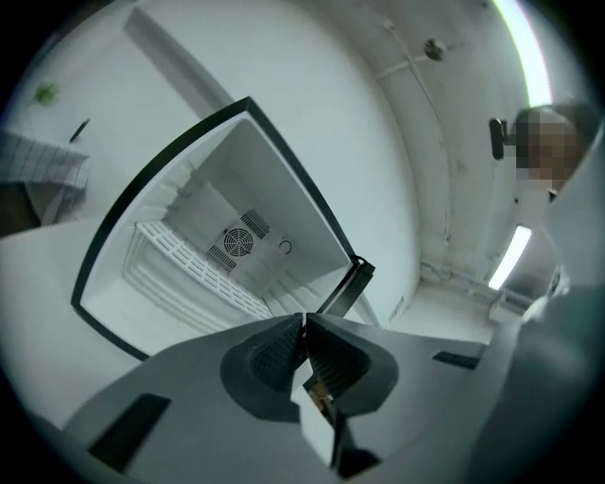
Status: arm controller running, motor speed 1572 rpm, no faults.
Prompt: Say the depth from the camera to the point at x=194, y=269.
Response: 222mm

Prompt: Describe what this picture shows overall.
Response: A fisheye view from a gripper looks into an open, empty white compartment with a dark rim, which resembles a small fridge. The surroundings are mostly pale, with bright strip lights on the right and a person partly visible at the right edge. The gripper's dark jaws are at the bottom of the frame.

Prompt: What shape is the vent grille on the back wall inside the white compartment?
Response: Round

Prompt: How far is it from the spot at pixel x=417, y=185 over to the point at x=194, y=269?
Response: 2454mm

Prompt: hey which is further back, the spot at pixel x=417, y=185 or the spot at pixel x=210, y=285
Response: the spot at pixel x=417, y=185

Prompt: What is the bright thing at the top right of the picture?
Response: It is a lit strip light.

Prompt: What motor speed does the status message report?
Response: 1572 rpm

